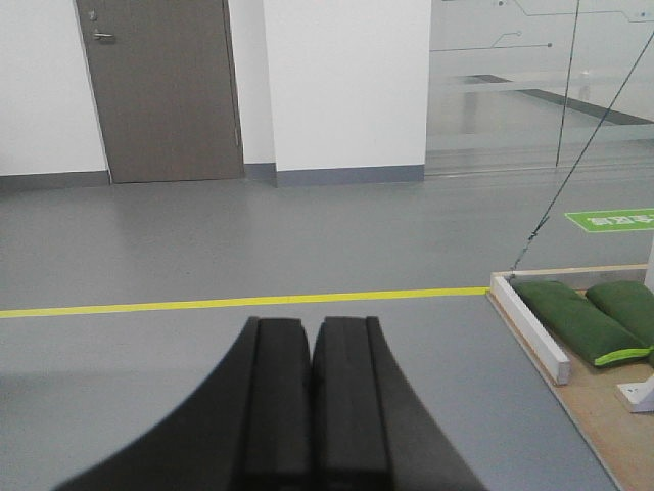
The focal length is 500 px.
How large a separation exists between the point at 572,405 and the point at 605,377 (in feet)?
0.560

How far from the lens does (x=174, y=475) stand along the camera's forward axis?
7.4cm

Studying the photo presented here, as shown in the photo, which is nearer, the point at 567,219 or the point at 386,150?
the point at 567,219

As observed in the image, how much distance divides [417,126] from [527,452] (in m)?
2.240

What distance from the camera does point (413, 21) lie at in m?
2.904

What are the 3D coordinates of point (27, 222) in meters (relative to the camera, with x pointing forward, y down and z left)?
(2.867, -0.005, 1.623)

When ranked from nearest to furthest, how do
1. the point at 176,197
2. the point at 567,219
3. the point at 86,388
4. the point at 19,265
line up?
the point at 86,388 → the point at 19,265 → the point at 567,219 → the point at 176,197

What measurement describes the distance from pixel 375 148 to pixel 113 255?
166.5 centimetres

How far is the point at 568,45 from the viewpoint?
3.101m

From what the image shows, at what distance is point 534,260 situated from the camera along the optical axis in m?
2.180

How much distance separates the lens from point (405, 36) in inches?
115.44

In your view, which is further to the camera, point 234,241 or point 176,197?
point 176,197

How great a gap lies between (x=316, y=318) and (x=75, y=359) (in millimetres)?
802

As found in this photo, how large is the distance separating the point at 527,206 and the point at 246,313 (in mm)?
1722

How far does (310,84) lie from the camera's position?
9.923ft

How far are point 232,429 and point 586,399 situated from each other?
1529mm

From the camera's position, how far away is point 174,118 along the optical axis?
3.319m

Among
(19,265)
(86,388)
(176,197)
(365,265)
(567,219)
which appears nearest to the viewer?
(86,388)

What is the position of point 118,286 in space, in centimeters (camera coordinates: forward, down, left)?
(210.1, 26.4, 81.6)

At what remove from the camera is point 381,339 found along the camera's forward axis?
12.6cm

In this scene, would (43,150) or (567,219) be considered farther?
(43,150)

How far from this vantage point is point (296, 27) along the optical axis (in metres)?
2.904

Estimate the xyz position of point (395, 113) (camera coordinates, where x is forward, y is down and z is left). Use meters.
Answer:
(3.094, -0.677, -0.499)
